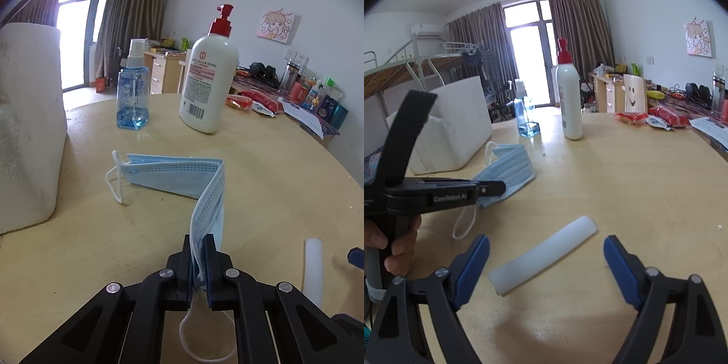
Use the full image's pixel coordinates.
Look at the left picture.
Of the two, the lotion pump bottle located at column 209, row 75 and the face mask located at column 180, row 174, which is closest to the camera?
face mask
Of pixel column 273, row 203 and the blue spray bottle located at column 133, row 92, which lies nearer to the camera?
pixel column 273, row 203
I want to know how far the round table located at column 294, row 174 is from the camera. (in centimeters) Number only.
21.8
